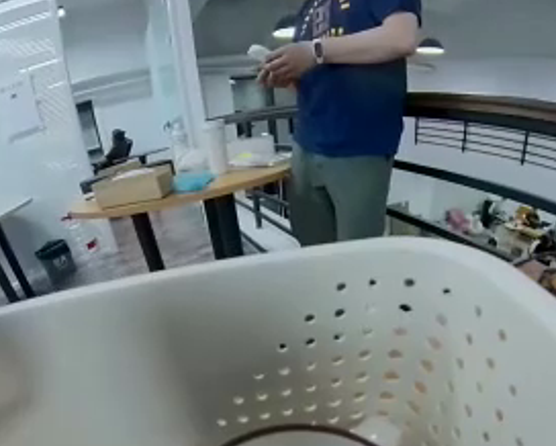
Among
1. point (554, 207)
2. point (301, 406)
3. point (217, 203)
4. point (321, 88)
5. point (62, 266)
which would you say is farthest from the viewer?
point (62, 266)

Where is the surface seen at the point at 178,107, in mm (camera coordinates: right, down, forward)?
(-883, -1069, 2834)

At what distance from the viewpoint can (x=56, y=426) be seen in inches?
3.61

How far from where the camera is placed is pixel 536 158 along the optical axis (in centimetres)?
451.2

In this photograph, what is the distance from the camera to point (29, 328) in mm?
86

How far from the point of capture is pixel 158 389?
96 mm

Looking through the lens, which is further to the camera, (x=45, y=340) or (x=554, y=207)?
(x=554, y=207)

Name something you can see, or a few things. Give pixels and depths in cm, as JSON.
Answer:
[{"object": "basket", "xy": [346, 340], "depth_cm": 10.0}]

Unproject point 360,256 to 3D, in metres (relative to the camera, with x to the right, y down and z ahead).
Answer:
(0.026, 0.010, 0.094)

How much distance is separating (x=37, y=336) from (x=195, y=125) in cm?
290.5

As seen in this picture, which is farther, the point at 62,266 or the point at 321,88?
the point at 62,266

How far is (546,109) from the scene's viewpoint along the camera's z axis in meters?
0.570

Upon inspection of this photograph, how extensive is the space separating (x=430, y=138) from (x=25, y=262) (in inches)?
266.64

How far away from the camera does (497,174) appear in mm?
5064

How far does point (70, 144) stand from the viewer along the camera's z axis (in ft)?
7.778

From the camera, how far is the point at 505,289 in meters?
0.067

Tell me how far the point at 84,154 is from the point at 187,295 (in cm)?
288.0

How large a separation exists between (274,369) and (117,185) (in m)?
0.933
